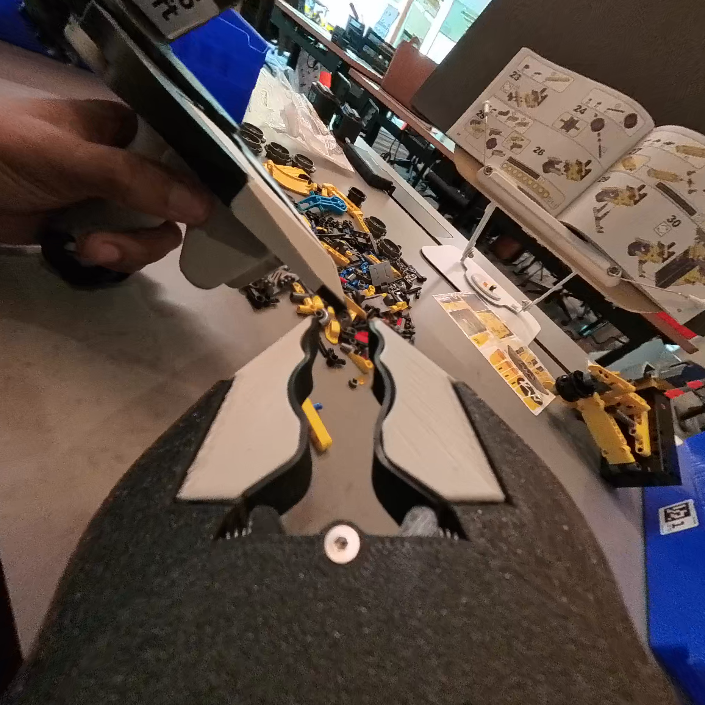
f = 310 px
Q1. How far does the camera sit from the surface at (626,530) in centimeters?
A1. Roughly 29.6 cm from the viewpoint.

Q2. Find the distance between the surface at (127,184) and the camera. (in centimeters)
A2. Its depth is about 12.3 cm.

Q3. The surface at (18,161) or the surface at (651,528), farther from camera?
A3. The surface at (651,528) is more distant.

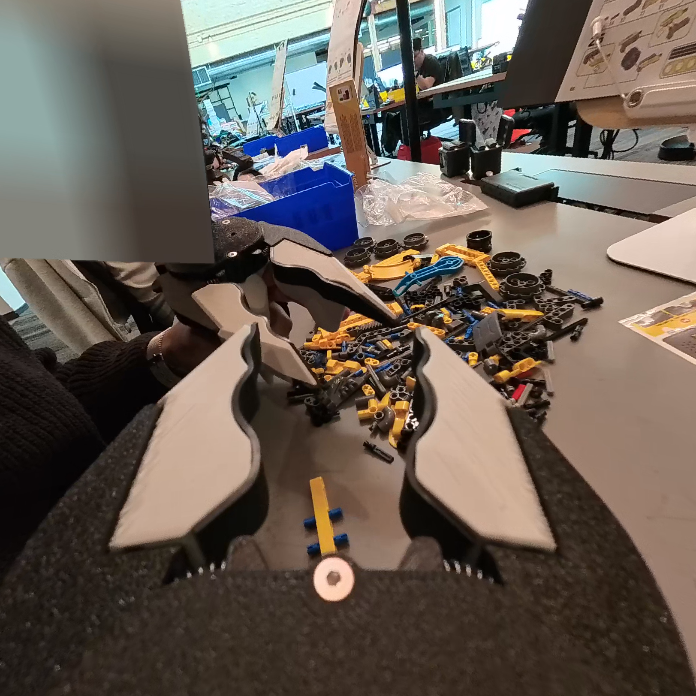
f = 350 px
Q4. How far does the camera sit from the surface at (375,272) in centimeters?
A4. Roughly 44.9 cm from the viewpoint.

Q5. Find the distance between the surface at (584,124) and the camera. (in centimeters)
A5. Its depth is about 207.1 cm.

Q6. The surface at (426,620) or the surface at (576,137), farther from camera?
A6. The surface at (576,137) is more distant.

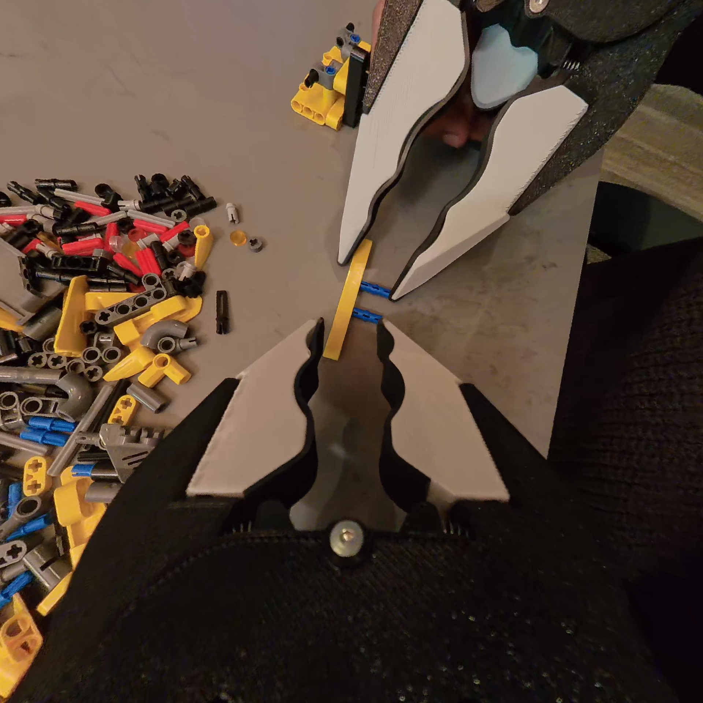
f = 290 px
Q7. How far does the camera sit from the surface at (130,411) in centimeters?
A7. Roughly 12.9 cm from the viewpoint.

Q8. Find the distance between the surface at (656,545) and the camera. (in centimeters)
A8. Its depth is about 11.7 cm.

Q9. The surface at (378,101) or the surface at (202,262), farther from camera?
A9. The surface at (202,262) is more distant.

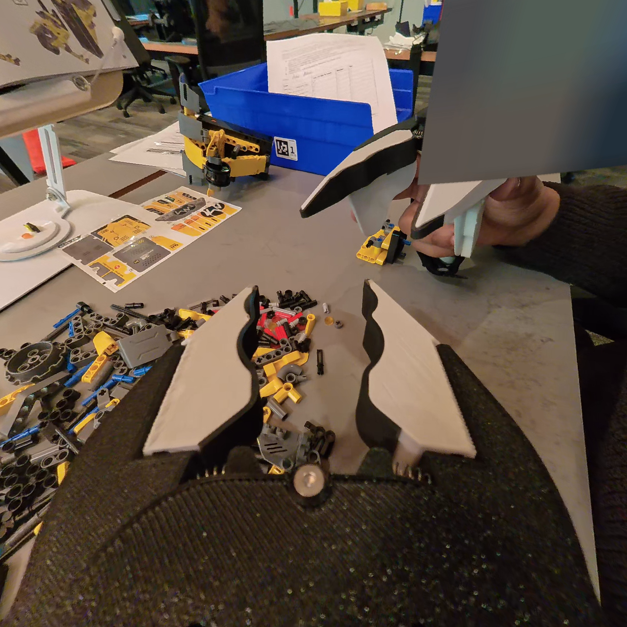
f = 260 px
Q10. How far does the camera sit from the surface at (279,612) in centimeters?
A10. Roughly 3.7 cm from the viewpoint.

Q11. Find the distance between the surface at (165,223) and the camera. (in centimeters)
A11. Its depth is about 34.6 cm.

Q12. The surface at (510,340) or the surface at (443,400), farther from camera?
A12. The surface at (510,340) is more distant.

